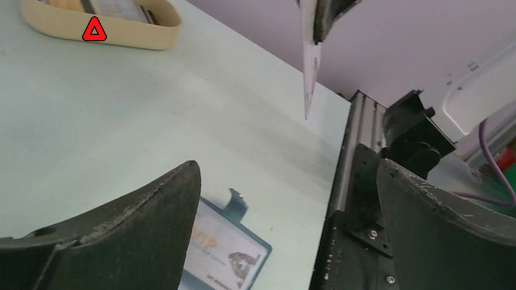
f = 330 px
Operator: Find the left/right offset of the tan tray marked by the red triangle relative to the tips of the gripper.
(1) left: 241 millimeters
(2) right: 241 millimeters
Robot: (1) left: 241 millimeters
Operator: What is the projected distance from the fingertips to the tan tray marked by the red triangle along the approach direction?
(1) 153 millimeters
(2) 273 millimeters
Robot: (2) 273 millimeters
